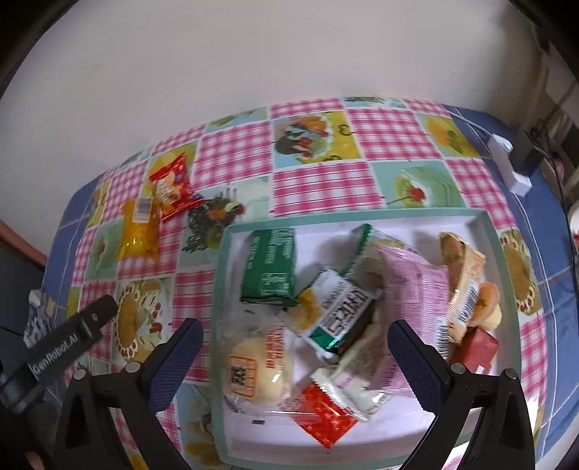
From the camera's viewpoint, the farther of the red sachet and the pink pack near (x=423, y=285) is the red sachet.
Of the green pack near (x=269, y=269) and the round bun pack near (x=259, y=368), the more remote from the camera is the green pack.
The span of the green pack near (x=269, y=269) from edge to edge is 4.4 cm.
